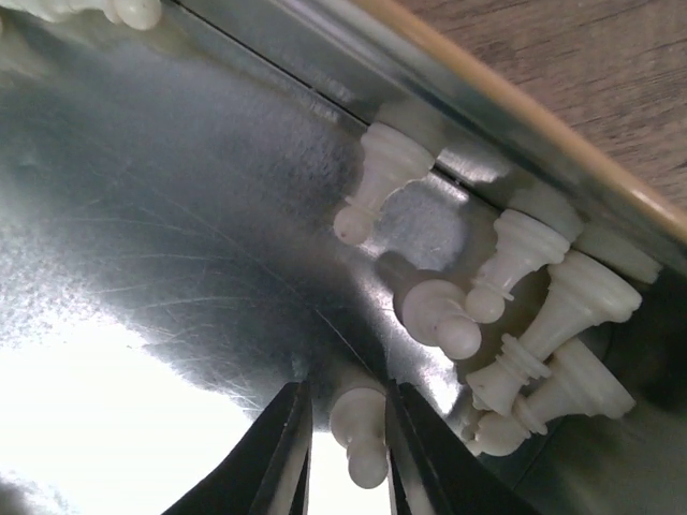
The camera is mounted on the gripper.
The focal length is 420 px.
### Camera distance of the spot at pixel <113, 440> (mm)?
~106 mm

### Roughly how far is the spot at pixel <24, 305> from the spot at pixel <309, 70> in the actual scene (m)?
~0.087 m

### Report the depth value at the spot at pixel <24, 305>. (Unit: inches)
~3.9 in

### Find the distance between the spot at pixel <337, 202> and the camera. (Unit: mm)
~98 mm

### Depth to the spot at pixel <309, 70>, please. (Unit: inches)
~3.5 in

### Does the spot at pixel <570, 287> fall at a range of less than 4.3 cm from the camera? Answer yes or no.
no

